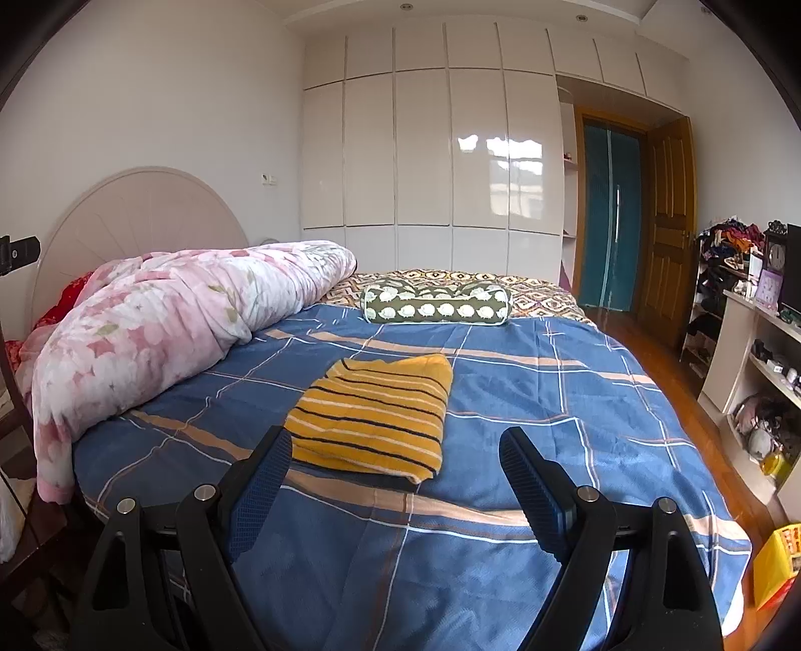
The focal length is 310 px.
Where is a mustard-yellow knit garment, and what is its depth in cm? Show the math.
Pixel: (371, 416)
Edges: (297, 402), (443, 421)
Apparent span = sqrt((443 - 297)^2 + (421 - 402)^2) = 147 px
True span: about 20.5 cm
Depth = focal length * true span / apparent span = 310 * 20.5 / 147 = 43.2 cm
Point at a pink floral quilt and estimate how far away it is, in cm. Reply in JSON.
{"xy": [151, 322], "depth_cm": 45.5}
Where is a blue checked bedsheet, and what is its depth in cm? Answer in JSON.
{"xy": [351, 561], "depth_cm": 24.1}
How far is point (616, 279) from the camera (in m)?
2.695
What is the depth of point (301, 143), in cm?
211.1
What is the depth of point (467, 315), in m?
0.806
